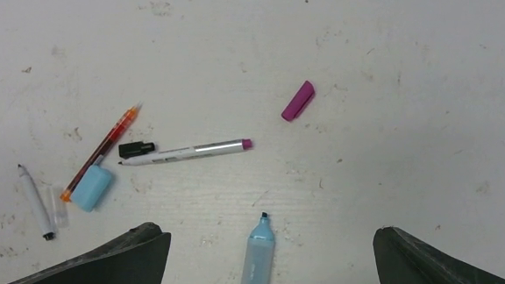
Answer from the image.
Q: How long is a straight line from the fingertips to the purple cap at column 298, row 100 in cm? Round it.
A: 24
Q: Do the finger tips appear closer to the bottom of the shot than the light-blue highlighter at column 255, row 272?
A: no
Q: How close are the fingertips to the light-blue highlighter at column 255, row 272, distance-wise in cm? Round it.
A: 20
